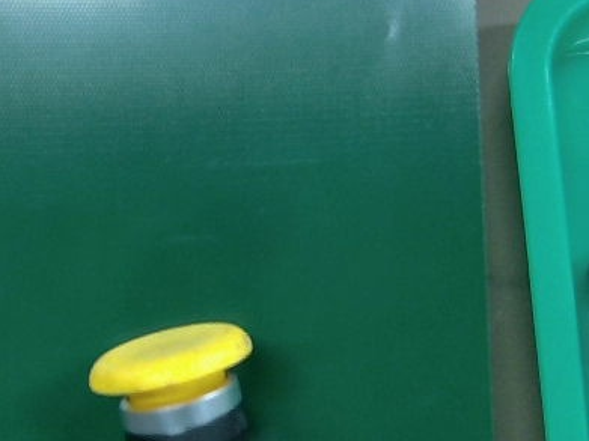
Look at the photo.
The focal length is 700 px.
range to the point at (x=178, y=390): 6.1 inches
the point at (x=535, y=330) distance from viewpoint: 9.0 inches
range the point at (x=178, y=390) to the point at (x=535, y=330): 5.1 inches
farther from lens, the point at (x=446, y=252) or the button at (x=177, y=395): the point at (x=446, y=252)
point-to-point distance the point at (x=2, y=60)–the button at (x=177, y=395): 3.7 inches
camera range to the point at (x=158, y=361): 6.1 inches
depth reading for the point at (x=2, y=60): 6.9 inches
depth to the point at (x=183, y=77): 7.0 inches
